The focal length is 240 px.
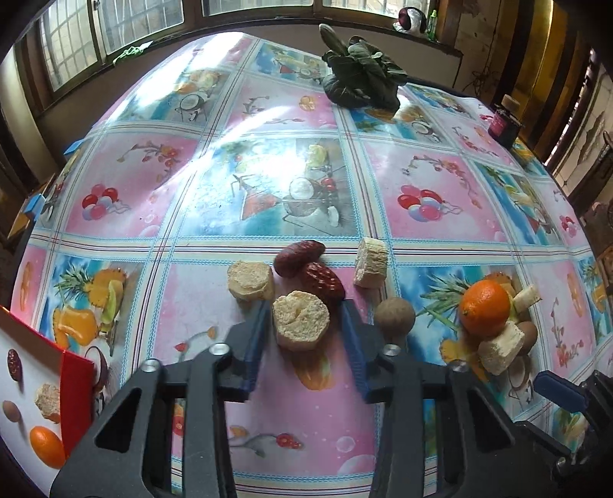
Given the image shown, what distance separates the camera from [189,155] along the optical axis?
206 mm

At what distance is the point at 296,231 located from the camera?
15.7cm

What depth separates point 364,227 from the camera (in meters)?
0.160

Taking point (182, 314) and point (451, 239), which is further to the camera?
point (451, 239)

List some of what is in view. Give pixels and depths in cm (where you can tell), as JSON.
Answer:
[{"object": "red tray", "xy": [77, 387]}, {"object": "pale chunk", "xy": [301, 326], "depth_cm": 10.8}]

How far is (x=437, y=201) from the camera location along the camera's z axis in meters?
0.177

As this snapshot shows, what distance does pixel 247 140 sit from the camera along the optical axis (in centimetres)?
21.7

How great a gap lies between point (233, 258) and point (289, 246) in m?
0.038

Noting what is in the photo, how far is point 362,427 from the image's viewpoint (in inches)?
3.67

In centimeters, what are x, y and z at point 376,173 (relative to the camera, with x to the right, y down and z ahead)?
(6.4, -6.7, 19.2)

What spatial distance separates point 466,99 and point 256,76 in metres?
0.490

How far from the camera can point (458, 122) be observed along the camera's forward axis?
0.290 metres

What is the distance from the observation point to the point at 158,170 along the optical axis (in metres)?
0.189

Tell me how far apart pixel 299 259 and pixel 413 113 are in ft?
1.002

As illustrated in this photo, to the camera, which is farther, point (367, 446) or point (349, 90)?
point (349, 90)

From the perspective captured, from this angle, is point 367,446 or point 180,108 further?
point 180,108

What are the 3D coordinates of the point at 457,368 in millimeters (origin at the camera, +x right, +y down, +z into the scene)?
(53, 41, 62)

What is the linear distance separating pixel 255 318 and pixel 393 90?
14.04 inches
